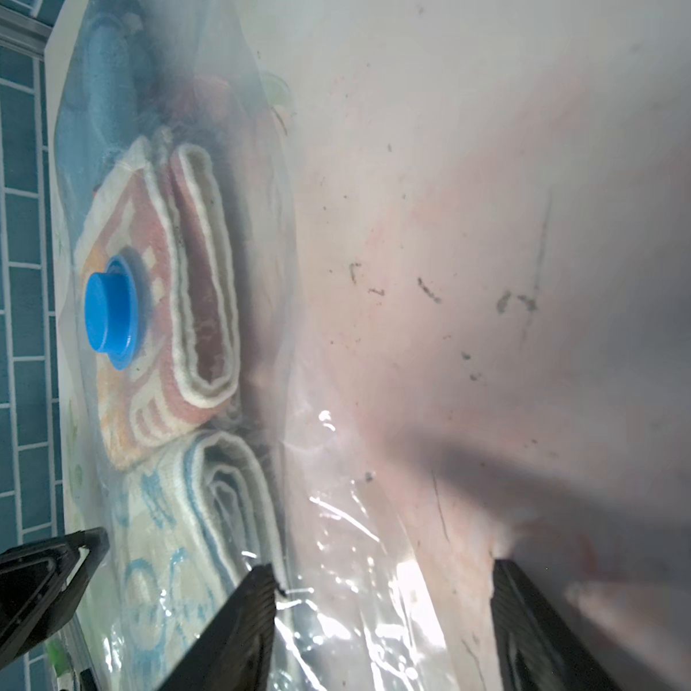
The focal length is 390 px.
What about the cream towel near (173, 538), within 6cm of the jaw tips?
No.
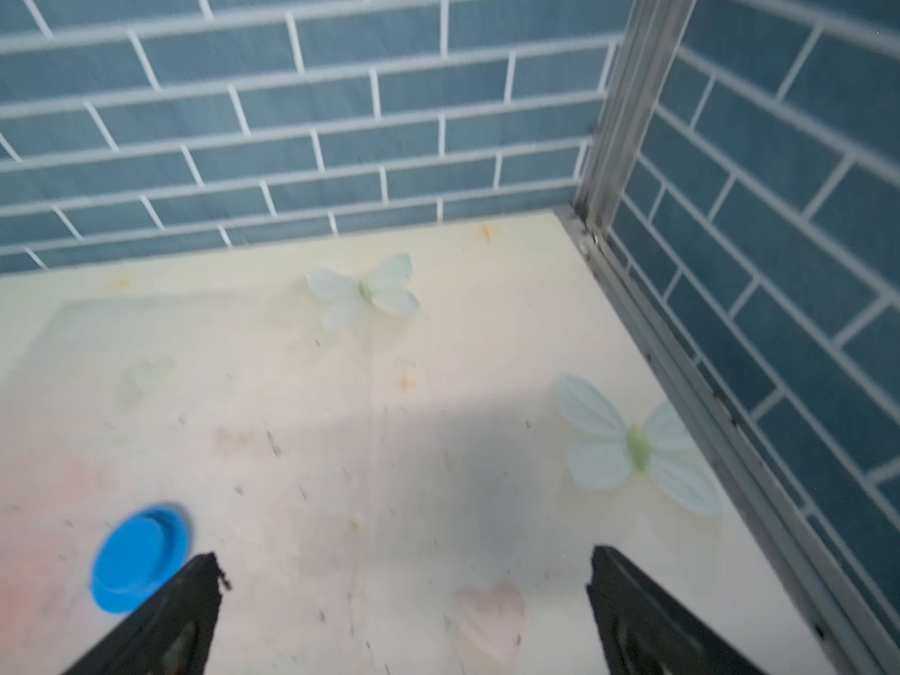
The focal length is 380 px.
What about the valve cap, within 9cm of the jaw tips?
No.
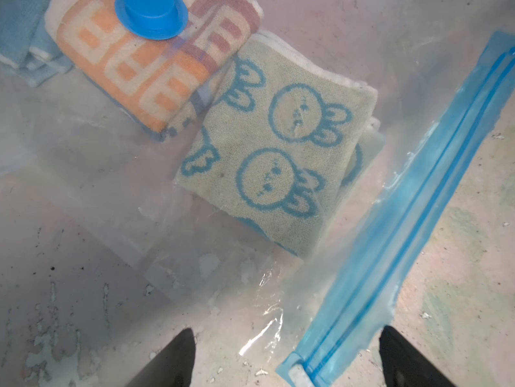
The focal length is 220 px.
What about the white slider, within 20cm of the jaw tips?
Yes.
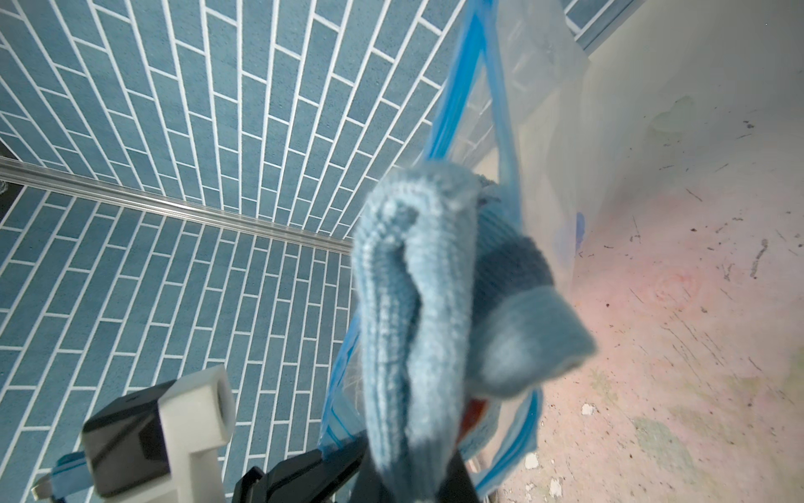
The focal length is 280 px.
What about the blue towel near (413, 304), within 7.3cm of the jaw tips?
Yes.
